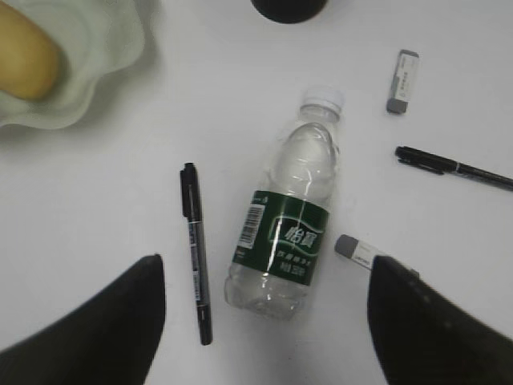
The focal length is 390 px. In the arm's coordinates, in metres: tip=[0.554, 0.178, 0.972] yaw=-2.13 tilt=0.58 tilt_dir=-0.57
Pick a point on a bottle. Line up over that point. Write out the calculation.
Bottle: pixel (292, 217)
Spot straight below the gripper: (260, 277)
Gap right in the picture ≈ 0.022 m
Gap up in the picture ≈ 0.038 m
Picture right, in the arm's axes = (cos(yaw), sin(yaw)) = (cos(-2.13), sin(-2.13)) = (-0.531, -0.848)
Picture up, in the arm's axes = (-sin(yaw), cos(yaw)) = (0.848, -0.531)
Move = gap right * picture right + gap up * picture up = 0.022 * (-0.531, -0.848) + 0.038 * (0.848, -0.531) = (0.021, -0.039) m
Target = tip + move = (0.554, 0.178) + (0.021, -0.039) = (0.575, 0.139) m
Length of the move = sqrt(0.021^2 + (-0.039)^2) = 0.044 m
Lined up to begin with (within 0.02 m)? 0.044 >= 0.02, so no
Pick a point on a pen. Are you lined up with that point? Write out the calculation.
Pen: pixel (194, 249)
Spot straight below the gripper: (260, 277)
Gap right in the picture ≈ -0.051 m
Gap up in the picture ≈ 0.019 m
Picture right, in the arm's axes = (cos(yaw), sin(yaw)) = (cos(-2.13), sin(-2.13)) = (-0.531, -0.848)
Picture up, in the arm's axes = (-sin(yaw), cos(yaw)) = (0.848, -0.531)
Move = gap right * picture right + gap up * picture up = -0.051 * (-0.531, -0.848) + 0.019 * (0.848, -0.531) = (0.043, 0.033) m
Target = tip + move = (0.554, 0.178) + (0.043, 0.033) = (0.597, 0.211) m
Length of the move = sqrt(0.043^2 + 0.033^2) = 0.054 m
Lined up (within 0.02 m)? 0.054 >= 0.02, so no
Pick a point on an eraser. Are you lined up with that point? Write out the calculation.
Eraser: pixel (360, 251)
Spot straight below the gripper: (260, 277)
Gap right in the picture ≈ 0.077 m
Gap up in the picture ≈ 0.019 m
Picture right, in the arm's axes = (cos(yaw), sin(yaw)) = (cos(-2.13), sin(-2.13)) = (-0.531, -0.848)
Picture up, in the arm's axes = (-sin(yaw), cos(yaw)) = (0.848, -0.531)
Move = gap right * picture right + gap up * picture up = 0.077 * (-0.531, -0.848) + 0.019 * (0.848, -0.531) = (-0.025, -0.075) m
Target = tip + move = (0.554, 0.178) + (-0.025, -0.075) = (0.529, 0.103) m
Length of the move = sqrt((-0.025)^2 + (-0.075)^2) = 0.079 m
Lined up (within 0.02 m)? 0.079 >= 0.02, so no
